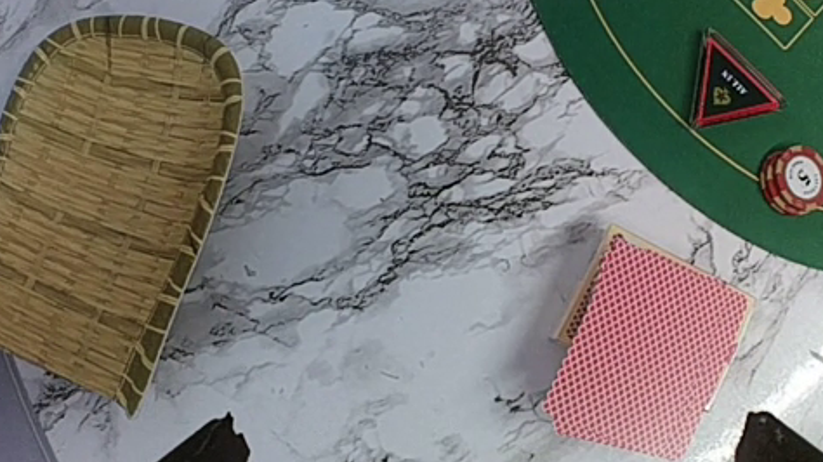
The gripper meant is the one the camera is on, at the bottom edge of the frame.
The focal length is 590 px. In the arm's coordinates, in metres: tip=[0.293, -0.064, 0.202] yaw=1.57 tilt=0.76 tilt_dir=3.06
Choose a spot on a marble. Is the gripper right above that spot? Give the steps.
Marble: pixel (426, 190)
Spot straight below the gripper: (465, 385)
Offset right in the picture ≈ -0.020 m
Offset up in the picture ≈ 0.102 m
Picture right, in the arm's axes = (cos(yaw), sin(yaw)) = (cos(1.57), sin(1.57)) = (0.001, 1.000)
Picture up, in the arm's axes = (-sin(yaw), cos(yaw)) = (-1.000, 0.001)
Move = offset right × picture right + offset up × picture up = -0.020 × (0.001, 1.000) + 0.102 × (-1.000, 0.001) = (-0.102, -0.020) m
New position = tip + move = (0.293, -0.064) + (-0.102, -0.020) = (0.191, -0.084) m
Length of the move = √((-0.102)² + (-0.020)²) = 0.104 m
Lined up (within 0.02 m)? 0.104 ≥ 0.02, so no
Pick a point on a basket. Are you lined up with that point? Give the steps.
Basket: pixel (113, 150)
Spot straight below the gripper: (465, 385)
Offset right in the picture ≈ -0.209 m
Offset up in the picture ≈ 0.121 m
Picture right, in the arm's axes = (cos(yaw), sin(yaw)) = (cos(1.57), sin(1.57)) = (0.001, 1.000)
Picture up, in the arm's axes = (-sin(yaw), cos(yaw)) = (-1.000, 0.001)
Move = offset right × picture right + offset up × picture up = -0.209 × (0.001, 1.000) + 0.121 × (-1.000, 0.001) = (-0.121, -0.209) m
New position = tip + move = (0.293, -0.064) + (-0.121, -0.209) = (0.172, -0.273) m
Length of the move = √((-0.121)² + (-0.209)²) = 0.241 m
Lined up (within 0.02 m)? 0.241 ≥ 0.02, so no
